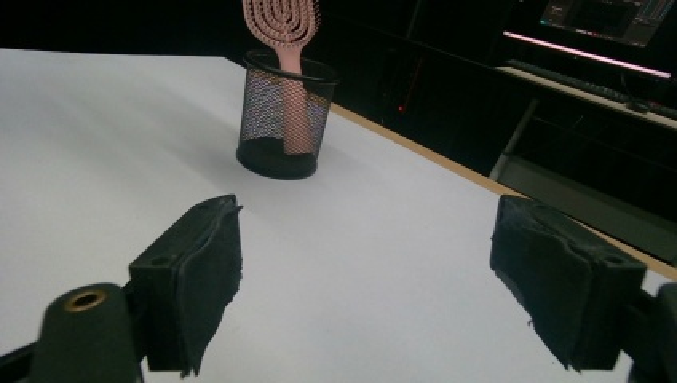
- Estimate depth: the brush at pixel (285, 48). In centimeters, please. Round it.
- 34 cm
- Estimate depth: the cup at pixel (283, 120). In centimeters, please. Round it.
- 30 cm
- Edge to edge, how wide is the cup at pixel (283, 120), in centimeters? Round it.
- 8 cm
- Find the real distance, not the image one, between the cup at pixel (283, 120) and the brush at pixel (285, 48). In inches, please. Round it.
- 3 in
